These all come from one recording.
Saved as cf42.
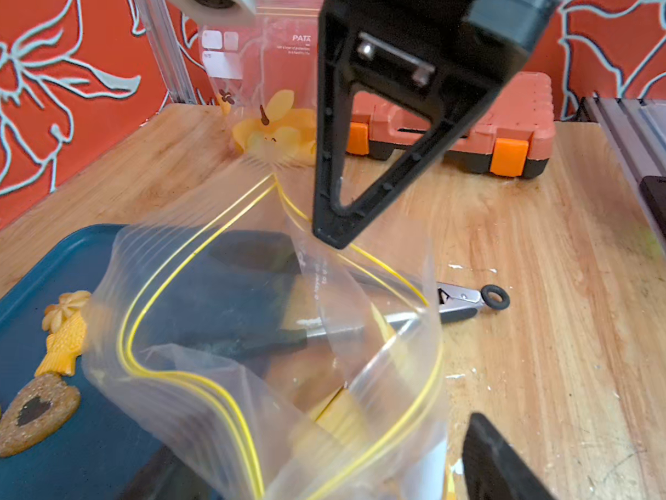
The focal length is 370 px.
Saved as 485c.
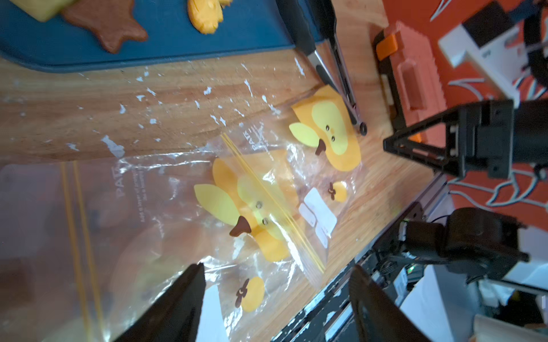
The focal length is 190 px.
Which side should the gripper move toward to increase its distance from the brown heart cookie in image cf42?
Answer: right
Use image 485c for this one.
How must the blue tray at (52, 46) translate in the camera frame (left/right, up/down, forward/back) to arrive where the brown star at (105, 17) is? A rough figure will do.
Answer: right 3 centimetres / up 3 centimetres / forward 1 centimetre
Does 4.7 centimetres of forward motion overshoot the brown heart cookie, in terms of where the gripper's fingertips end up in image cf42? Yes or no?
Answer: no
